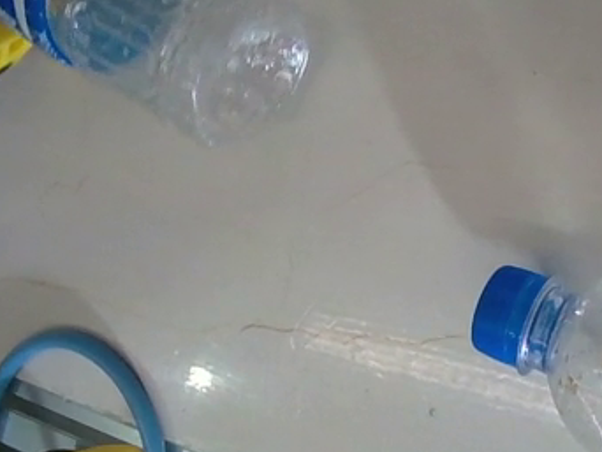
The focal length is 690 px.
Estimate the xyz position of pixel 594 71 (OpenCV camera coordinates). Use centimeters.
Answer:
(9.4, -5.0, 21.1)

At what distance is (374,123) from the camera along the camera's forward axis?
0.254 m

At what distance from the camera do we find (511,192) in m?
0.229

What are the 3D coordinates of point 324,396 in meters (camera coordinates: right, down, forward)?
(0.010, 0.068, 0.277)

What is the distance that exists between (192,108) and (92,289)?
0.128 meters

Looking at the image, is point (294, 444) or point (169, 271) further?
point (169, 271)

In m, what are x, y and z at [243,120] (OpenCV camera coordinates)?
(-0.021, -0.041, 0.274)

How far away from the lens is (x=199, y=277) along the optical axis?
0.996 feet

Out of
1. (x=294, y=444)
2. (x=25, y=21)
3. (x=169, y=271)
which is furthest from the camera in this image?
(x=169, y=271)

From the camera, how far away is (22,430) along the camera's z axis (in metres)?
0.377

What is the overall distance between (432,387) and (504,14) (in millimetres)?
135

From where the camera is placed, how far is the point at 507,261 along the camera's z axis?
232 mm

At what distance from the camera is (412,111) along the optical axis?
0.245 metres

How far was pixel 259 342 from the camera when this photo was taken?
291 millimetres

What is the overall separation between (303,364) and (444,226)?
8.4cm

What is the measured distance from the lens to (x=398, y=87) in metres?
0.247

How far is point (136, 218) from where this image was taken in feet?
1.046

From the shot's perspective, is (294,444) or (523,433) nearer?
(523,433)

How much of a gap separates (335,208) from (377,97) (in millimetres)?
45

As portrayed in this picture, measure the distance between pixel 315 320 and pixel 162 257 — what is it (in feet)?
0.261

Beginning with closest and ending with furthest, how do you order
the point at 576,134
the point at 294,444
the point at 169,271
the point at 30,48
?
the point at 576,134
the point at 294,444
the point at 169,271
the point at 30,48

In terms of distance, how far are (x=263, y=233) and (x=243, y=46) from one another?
0.074 meters

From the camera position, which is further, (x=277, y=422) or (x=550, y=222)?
(x=277, y=422)
